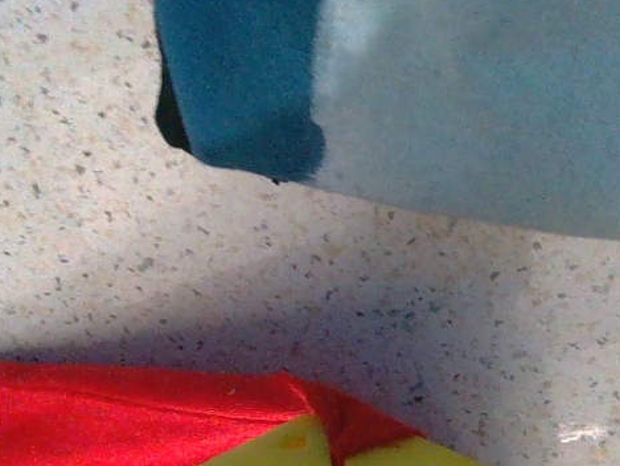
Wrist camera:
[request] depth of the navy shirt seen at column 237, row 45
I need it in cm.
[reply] about 8.7 centimeters
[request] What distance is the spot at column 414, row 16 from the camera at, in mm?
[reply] about 74 millimeters
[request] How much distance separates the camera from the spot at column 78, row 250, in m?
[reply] about 0.186 meters
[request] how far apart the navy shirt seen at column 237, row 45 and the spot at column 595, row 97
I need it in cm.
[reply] about 5.7 centimeters
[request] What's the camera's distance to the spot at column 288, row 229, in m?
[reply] about 0.164 meters
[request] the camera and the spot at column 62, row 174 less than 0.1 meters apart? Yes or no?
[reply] no
